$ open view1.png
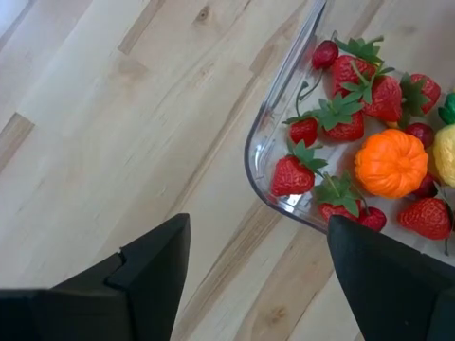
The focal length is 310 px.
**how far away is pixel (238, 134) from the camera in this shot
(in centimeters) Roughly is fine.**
26 cm

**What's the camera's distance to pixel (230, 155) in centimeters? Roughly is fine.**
26 cm

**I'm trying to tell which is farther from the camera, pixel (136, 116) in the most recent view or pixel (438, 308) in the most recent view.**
pixel (136, 116) in the most recent view

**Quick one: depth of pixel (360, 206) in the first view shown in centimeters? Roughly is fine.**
23 cm

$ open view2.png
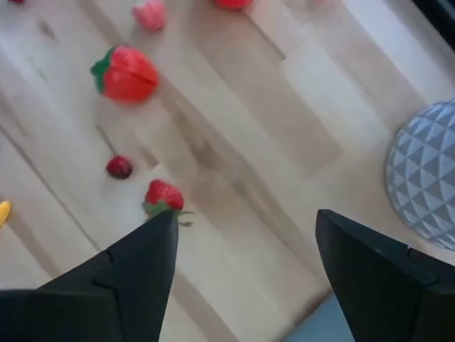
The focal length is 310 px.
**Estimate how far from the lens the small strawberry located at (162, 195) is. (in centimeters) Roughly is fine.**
24 cm

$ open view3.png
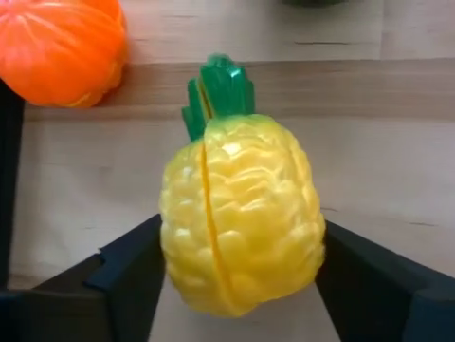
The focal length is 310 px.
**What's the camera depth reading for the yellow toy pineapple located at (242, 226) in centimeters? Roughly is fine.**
8 cm

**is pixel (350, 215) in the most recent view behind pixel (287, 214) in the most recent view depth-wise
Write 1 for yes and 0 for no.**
1

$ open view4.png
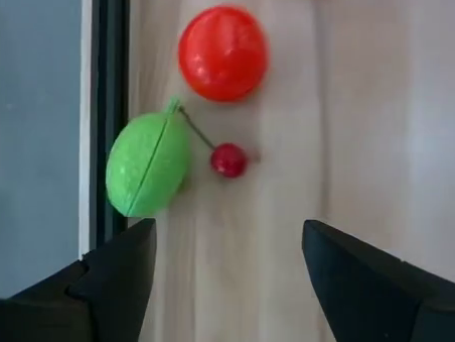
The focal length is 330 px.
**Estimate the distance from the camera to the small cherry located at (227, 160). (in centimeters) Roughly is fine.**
20 cm

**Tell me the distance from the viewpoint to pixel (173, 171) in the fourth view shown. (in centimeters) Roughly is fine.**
20 cm

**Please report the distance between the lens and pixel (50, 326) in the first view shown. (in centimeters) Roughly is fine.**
4 cm

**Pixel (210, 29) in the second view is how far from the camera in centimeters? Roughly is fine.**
27 cm

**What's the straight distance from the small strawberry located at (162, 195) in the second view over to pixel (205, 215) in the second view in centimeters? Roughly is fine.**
5 cm

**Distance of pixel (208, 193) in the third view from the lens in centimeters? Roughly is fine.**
8 cm

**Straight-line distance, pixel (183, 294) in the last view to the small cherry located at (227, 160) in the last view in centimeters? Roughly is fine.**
10 cm

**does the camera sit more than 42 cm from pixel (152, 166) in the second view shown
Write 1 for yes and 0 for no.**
0

